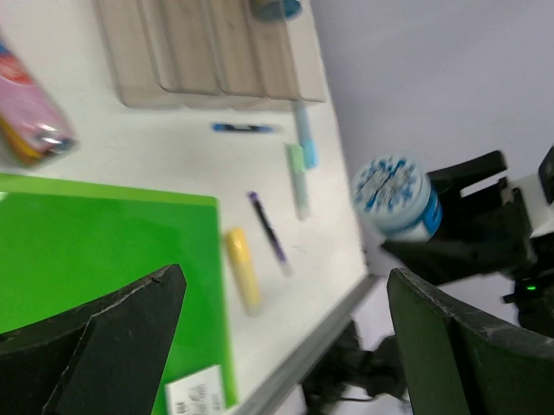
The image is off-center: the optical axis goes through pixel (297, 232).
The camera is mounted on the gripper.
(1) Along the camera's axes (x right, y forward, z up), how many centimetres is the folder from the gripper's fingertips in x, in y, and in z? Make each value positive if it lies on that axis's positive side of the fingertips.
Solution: (-17.3, 17.9, 0.4)
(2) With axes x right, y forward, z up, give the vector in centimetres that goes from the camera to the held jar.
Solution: (7.6, 29.2, 2.9)
